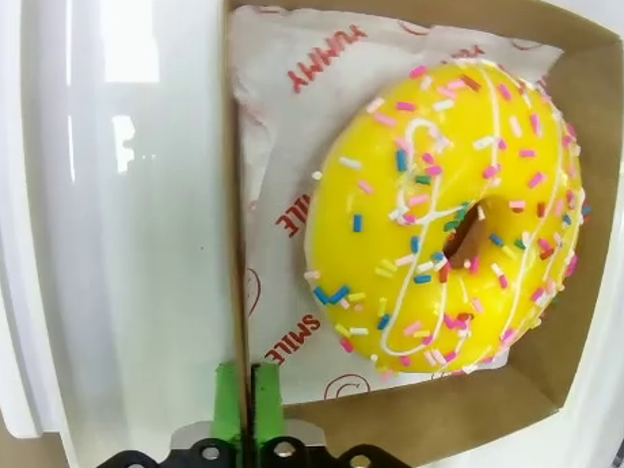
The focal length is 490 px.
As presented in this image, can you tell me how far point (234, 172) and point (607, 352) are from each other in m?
0.219

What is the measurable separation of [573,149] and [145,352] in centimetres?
14.6

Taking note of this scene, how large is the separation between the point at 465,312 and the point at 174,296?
0.085 metres

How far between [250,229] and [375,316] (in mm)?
43

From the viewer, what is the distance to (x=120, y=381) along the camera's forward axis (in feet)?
0.468

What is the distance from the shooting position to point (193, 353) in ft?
0.487

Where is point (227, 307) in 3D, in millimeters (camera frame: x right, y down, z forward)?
(-26, 22, 147)

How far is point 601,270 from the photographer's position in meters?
0.149

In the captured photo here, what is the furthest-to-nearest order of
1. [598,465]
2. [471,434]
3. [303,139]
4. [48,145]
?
[598,465]
[471,434]
[303,139]
[48,145]

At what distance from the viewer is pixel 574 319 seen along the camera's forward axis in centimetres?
16.2

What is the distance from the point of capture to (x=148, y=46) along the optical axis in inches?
4.68

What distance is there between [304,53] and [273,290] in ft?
0.230

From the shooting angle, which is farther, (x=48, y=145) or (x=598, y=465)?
(x=598, y=465)

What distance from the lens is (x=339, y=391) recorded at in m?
0.170

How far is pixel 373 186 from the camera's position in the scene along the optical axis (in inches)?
4.49

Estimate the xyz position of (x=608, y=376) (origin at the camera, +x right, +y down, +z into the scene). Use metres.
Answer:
(0.167, 0.078, 0.231)

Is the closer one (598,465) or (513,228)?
(513,228)

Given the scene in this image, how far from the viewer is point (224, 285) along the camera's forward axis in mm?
144

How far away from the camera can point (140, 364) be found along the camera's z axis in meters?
0.144

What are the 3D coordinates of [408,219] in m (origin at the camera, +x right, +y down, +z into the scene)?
(0.023, -0.004, 0.115)

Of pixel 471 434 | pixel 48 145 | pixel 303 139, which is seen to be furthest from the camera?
pixel 471 434

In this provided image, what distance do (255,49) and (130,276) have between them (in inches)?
2.87

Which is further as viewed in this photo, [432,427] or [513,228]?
[432,427]
